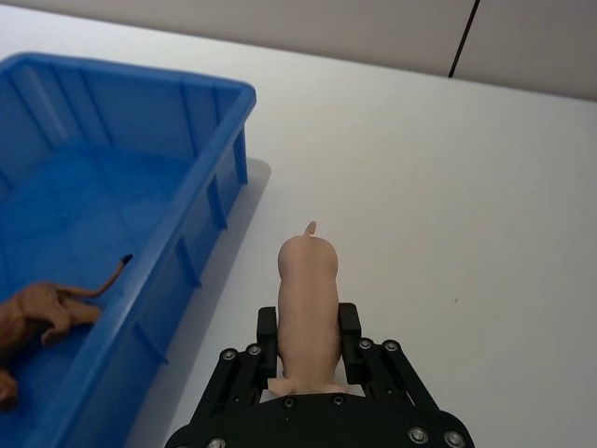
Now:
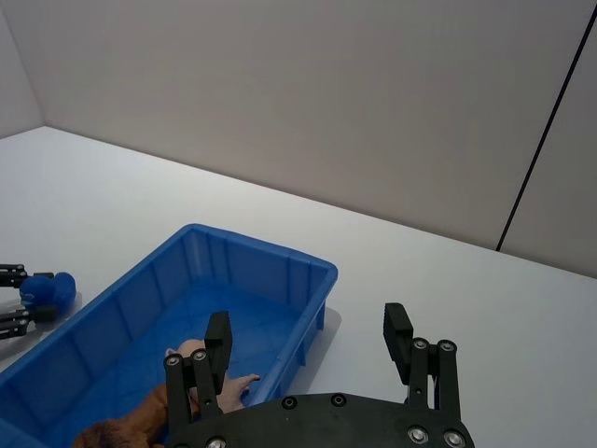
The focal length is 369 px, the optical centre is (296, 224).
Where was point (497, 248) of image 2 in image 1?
[450, 74]
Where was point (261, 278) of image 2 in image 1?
[151, 126]
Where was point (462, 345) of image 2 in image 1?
[422, 180]
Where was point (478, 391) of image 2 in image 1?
[446, 227]
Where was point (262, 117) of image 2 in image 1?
out of view
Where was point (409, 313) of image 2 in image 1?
[356, 153]
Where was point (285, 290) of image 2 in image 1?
[188, 139]
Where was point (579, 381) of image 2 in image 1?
[551, 199]
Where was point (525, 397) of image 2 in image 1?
[498, 224]
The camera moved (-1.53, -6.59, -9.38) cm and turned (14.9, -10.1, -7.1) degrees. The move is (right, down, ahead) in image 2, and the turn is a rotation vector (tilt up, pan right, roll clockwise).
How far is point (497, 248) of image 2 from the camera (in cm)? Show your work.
Same point in image 1: (450, 74)
Lens distortion: small
With the camera's turn undone = (450, 74) rotated by (-14.9, 10.1, 7.1) degrees = (533, 193)
Parallax in y = 193 − 248 = -55 px
Pixels from centre = 193 − 224 = -31 px
Depth = (focal length × move down − pixels from centre × move ahead) / parallax = (369 × (-6.59) − (-31) × (-9.38)) / (-55) = (-2431.71 − 290.78) / (-55) = -2722.49 / (-55) = 49.5 cm
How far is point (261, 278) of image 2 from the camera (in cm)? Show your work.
Same point in image 1: (151, 126)
Lens distortion: small
With the camera's turn undone = (151, 126) rotated by (-14.9, 10.1, 7.1) degrees = (232, 215)
Parallax in y = 215 − 278 = -63 px
Pixels from centre = 215 − 224 = -9 px
Depth = (focal length × move down − pixels from centre × move ahead) / parallax = (369 × (-6.59) − (-9) × (-9.38)) / (-63) = (-2431.71 − 84.42) / (-63) = -2516.13 / (-63) = 39.9 cm
